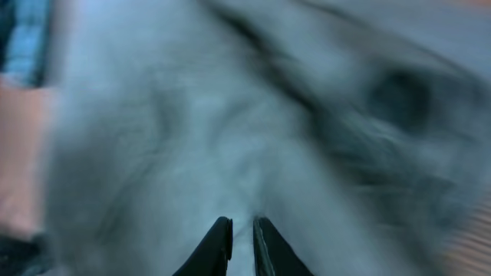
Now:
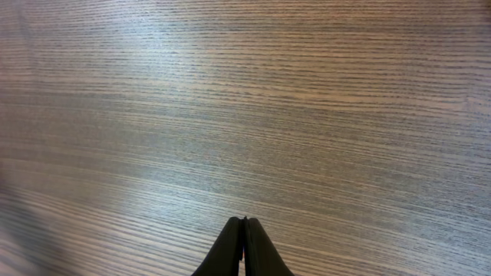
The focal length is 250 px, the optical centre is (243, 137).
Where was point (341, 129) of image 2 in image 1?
out of view
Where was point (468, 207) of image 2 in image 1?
out of view
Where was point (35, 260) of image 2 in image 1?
out of view
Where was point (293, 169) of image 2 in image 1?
out of view
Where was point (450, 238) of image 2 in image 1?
out of view
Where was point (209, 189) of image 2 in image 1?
out of view
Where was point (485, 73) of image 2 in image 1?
out of view
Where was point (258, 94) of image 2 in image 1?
out of view
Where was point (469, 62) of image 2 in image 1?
out of view
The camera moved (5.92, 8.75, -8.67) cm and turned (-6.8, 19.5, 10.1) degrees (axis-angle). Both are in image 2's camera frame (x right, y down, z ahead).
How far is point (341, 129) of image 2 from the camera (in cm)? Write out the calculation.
Same point in image 1: out of view, so can't triangulate
Depth by eye ≈ 17.9 cm
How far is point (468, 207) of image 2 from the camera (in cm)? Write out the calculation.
Same point in image 1: out of view, so can't triangulate
Depth by eye ≈ 16.9 cm
